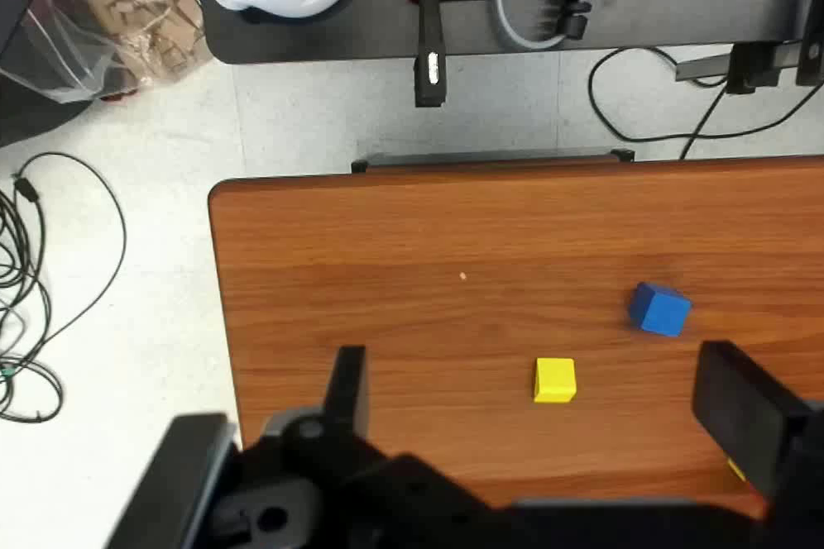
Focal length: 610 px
From the lens, the blue cube at 661,307 is about 45.6 cm away.
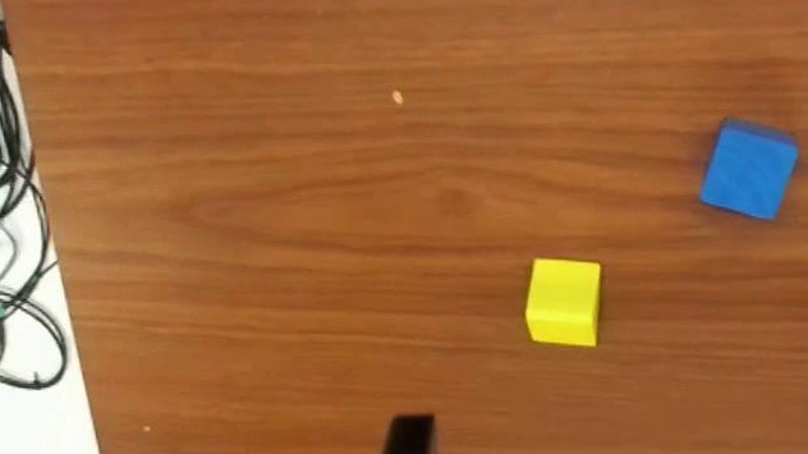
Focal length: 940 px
From the lens, the blue cube at 756,152 is about 36.2 cm away.
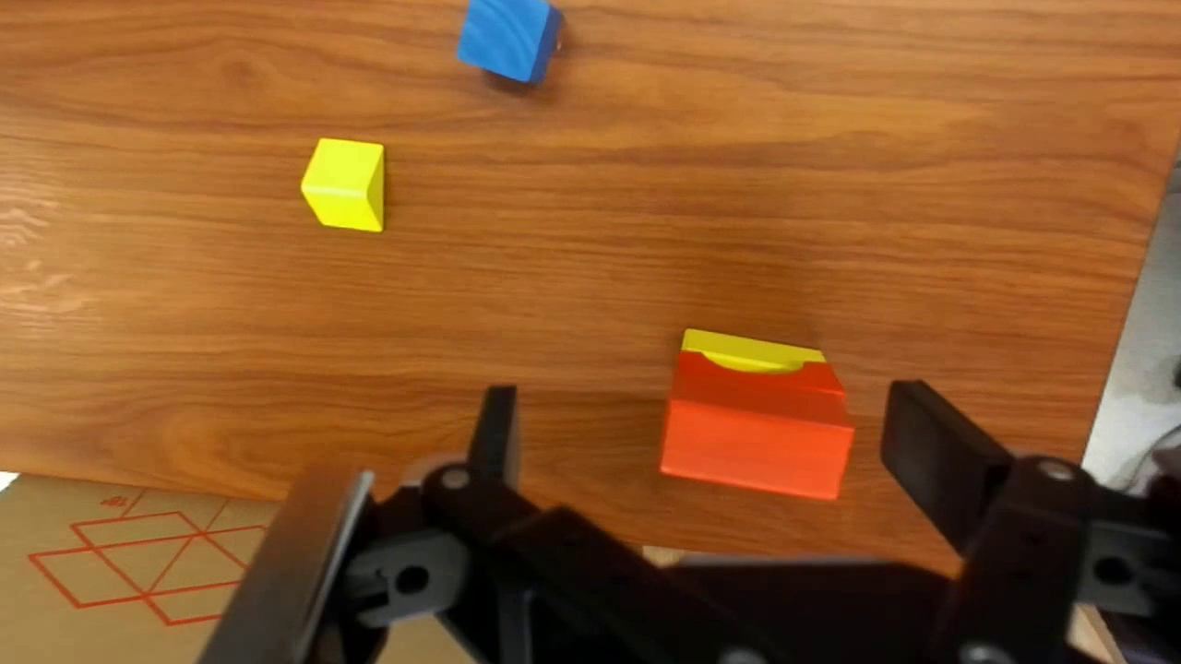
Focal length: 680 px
From the lens, the orange block at 757,425 is about 23.2 cm away.
